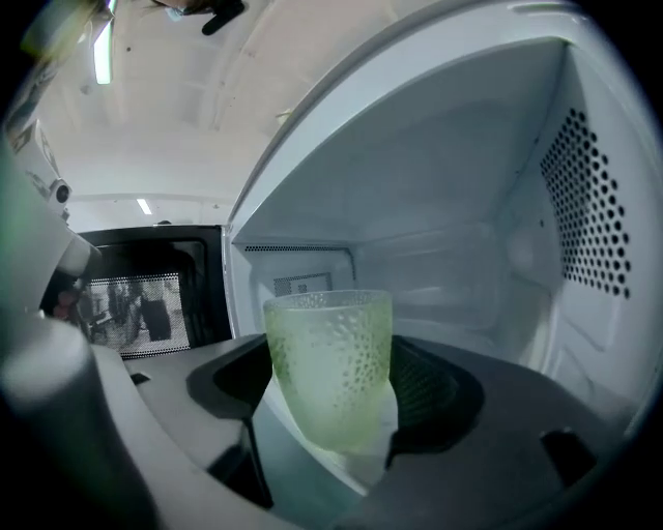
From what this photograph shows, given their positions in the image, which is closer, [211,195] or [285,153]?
[285,153]

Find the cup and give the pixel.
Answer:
(328, 362)

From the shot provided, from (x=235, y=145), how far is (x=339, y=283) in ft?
10.58

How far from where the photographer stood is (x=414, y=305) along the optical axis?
0.925 feet

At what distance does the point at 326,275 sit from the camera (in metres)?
0.34

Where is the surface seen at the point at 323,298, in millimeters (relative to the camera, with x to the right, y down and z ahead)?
(-6, 26, 109)

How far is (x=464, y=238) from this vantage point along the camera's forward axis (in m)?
0.21

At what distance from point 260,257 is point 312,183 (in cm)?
17.6

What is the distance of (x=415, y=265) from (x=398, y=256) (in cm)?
4.1

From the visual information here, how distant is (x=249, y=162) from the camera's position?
2341 millimetres

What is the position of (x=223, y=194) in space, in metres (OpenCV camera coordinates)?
(-1.756, -1.093, 2.114)

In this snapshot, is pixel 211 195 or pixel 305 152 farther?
pixel 211 195

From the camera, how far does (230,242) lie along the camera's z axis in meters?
0.19

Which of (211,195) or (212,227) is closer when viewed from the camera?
(212,227)

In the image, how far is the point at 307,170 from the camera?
7.2cm

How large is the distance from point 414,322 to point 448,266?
0.411 feet

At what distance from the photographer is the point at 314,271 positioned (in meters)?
0.32

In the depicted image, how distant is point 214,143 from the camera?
1862 millimetres
